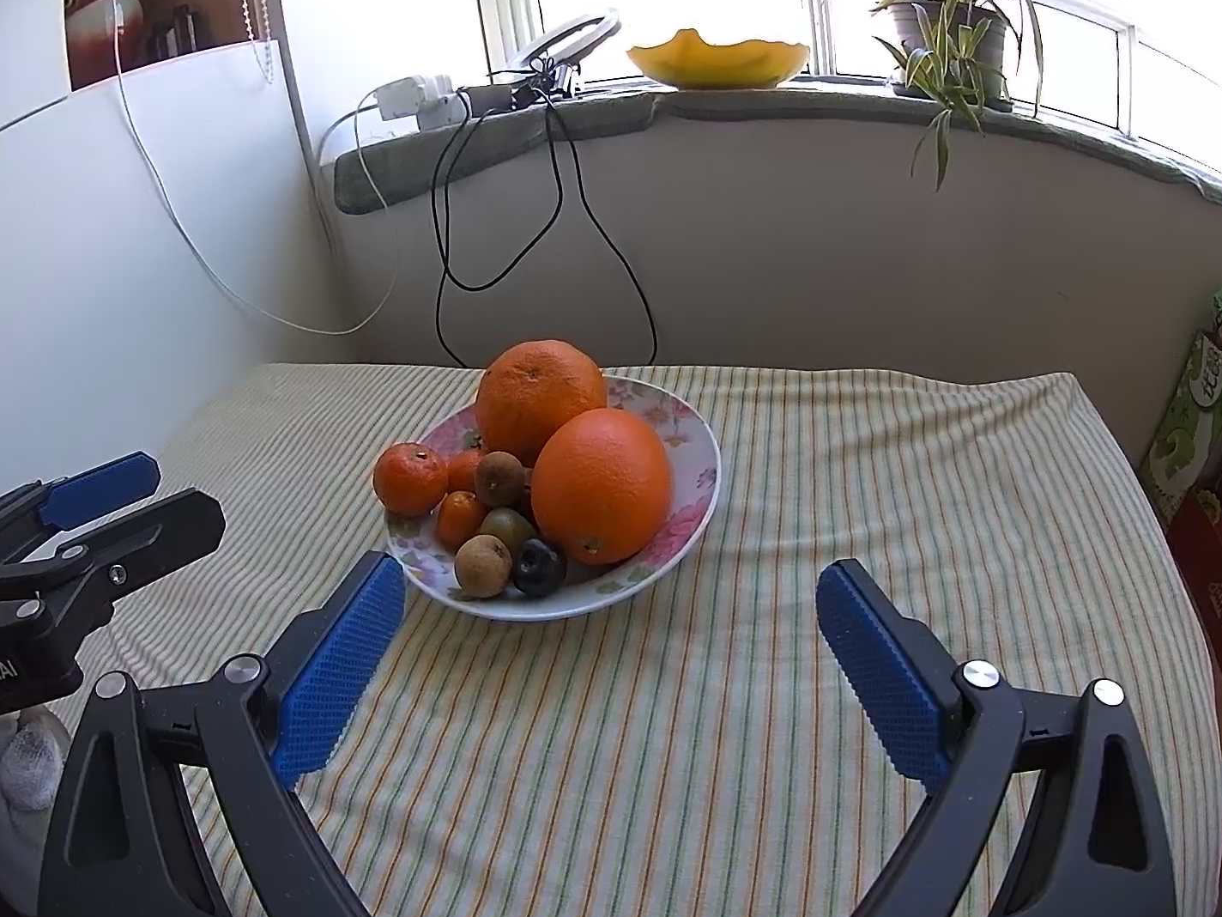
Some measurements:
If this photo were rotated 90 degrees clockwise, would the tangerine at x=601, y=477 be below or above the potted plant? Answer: above
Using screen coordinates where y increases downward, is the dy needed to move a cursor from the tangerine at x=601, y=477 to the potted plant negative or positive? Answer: negative
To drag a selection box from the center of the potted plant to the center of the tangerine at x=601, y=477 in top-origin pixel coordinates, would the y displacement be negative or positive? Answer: positive
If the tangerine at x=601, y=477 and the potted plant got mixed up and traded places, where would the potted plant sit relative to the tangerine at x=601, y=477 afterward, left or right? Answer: left
